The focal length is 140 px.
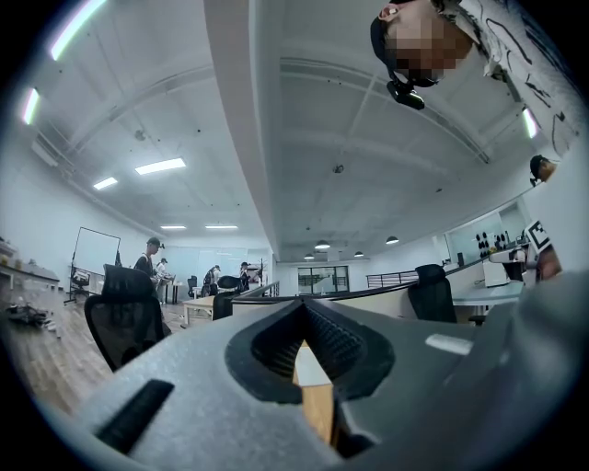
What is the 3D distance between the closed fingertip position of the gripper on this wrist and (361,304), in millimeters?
1021

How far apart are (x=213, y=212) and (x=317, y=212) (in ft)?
13.067

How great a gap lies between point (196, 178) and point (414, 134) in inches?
208.00

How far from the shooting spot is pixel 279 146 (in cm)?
252.0

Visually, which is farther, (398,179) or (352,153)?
(398,179)

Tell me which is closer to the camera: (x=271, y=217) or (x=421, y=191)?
(x=271, y=217)

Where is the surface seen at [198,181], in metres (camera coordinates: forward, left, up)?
(3.204, 2.777, 1.402)

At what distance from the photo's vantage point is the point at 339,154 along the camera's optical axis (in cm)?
271.9

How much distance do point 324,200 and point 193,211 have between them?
15.869 feet

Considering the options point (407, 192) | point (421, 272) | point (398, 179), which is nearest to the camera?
point (421, 272)

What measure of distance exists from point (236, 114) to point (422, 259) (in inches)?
264.54

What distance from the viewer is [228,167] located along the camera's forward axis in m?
2.968

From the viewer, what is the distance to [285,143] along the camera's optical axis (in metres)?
2.468

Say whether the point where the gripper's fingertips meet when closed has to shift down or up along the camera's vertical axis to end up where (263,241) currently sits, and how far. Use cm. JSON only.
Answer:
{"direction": "down", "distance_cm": 31.4}

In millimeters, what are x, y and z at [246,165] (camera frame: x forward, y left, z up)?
(1185, 500, 635)

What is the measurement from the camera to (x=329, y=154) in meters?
2.735

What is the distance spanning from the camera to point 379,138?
2.264 meters

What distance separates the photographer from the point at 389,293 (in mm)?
942

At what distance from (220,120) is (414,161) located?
4342 mm

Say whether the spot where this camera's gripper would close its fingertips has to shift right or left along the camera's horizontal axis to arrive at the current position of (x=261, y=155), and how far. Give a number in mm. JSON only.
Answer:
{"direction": "left", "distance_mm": 337}

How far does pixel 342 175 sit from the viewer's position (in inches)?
131.35

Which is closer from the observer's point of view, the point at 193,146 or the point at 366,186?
the point at 193,146

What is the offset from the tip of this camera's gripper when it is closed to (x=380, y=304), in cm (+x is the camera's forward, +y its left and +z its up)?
(80.0, -61.6, -49.8)

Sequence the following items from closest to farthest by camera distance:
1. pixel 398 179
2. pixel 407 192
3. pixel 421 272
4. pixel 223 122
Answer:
pixel 421 272
pixel 223 122
pixel 398 179
pixel 407 192

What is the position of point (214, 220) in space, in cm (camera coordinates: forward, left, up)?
(511.4, 342.1, 49.5)

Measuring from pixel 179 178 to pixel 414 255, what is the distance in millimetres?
8622

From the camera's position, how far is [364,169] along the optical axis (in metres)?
3.117
